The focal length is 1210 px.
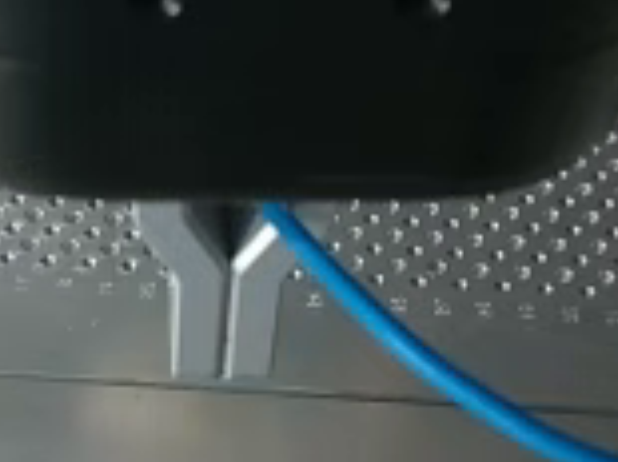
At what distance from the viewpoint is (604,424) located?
0.55 m

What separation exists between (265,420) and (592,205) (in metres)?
0.22

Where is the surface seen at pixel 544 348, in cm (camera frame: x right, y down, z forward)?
(10.7, 5.5, 58.0)

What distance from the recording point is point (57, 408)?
0.52 metres

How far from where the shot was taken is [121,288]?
57.1 cm

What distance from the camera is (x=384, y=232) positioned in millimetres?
619

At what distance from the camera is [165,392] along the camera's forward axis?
1.750ft

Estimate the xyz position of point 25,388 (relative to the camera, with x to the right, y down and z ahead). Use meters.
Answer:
(-0.125, 0.070, 0.524)

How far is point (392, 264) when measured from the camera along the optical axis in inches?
23.76

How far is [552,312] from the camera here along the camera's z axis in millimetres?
596

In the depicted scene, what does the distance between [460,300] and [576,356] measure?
5.8cm

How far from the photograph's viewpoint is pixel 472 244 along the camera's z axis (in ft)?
2.03

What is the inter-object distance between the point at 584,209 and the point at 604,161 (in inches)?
1.57

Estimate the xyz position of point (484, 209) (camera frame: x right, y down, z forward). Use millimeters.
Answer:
(88, -11, 640)

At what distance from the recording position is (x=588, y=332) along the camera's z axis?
59.0 cm
